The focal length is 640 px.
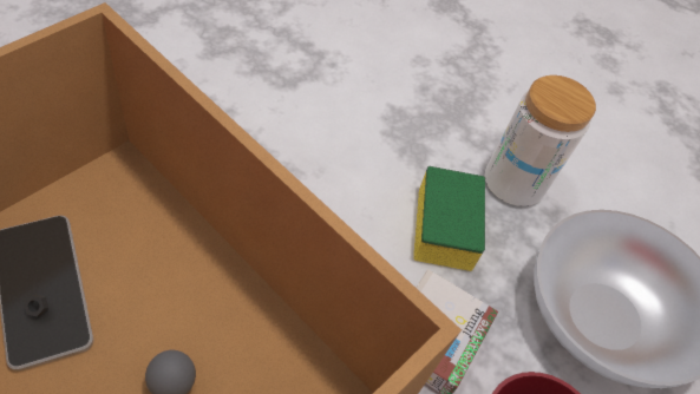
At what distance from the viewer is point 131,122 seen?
62.5 centimetres

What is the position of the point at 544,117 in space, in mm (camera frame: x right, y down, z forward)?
(176, -72, 586)

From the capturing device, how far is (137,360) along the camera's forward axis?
0.529 m

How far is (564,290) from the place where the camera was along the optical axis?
2.059ft

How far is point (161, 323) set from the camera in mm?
551

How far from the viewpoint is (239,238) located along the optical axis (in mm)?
580

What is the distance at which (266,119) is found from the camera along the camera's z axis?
0.710 meters

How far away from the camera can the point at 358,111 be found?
737mm

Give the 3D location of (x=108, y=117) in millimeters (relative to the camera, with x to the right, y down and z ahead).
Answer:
(-239, -79, 617)

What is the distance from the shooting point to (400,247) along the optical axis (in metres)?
0.637

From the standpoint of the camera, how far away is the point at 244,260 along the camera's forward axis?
599mm

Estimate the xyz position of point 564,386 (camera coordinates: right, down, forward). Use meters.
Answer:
(0.153, 0.136, 0.464)
